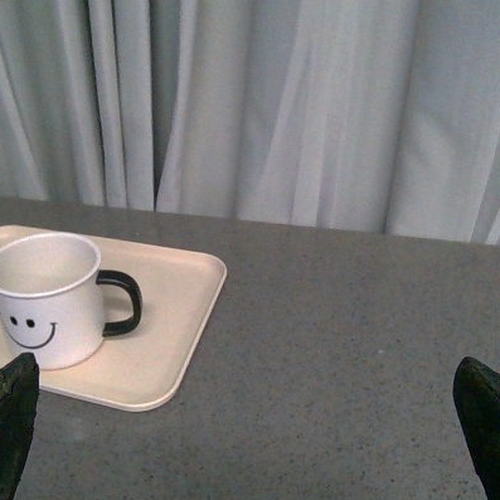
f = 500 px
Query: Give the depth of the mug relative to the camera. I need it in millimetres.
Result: 463
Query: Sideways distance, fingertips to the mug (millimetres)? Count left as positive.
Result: +158
